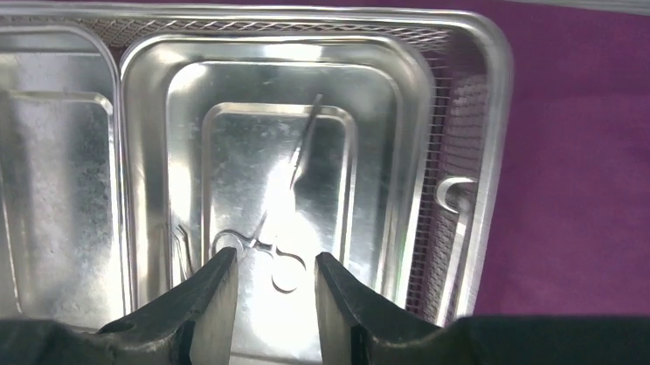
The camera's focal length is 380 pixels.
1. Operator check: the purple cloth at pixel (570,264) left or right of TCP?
right
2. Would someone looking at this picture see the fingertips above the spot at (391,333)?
yes
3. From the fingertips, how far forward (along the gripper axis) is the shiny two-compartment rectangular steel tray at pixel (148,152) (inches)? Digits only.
3.7
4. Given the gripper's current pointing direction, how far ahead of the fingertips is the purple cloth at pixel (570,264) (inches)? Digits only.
1.5
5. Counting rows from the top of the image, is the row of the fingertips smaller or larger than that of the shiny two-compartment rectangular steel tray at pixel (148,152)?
larger
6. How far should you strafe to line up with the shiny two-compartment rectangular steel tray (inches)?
3.0 to the left
